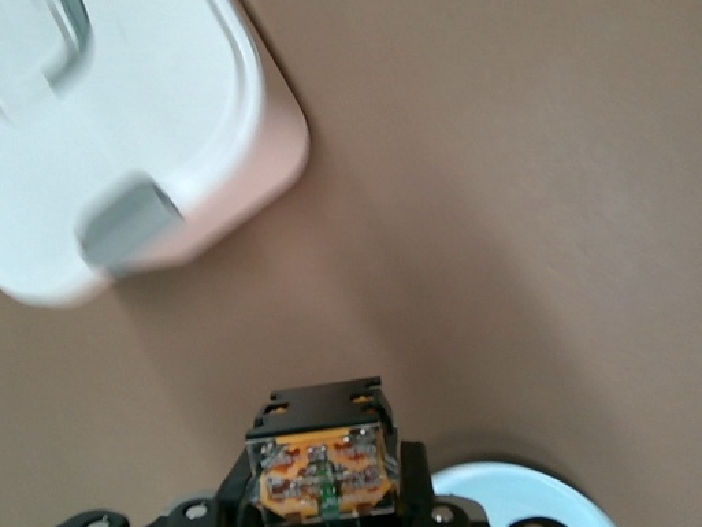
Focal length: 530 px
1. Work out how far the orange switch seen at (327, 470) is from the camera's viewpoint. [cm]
About 12.6 cm.
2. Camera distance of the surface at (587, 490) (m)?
About 0.380 m.
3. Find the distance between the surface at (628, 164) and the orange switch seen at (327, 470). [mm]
About 334 mm.
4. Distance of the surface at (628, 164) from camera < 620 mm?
Yes.
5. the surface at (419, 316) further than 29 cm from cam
Yes.
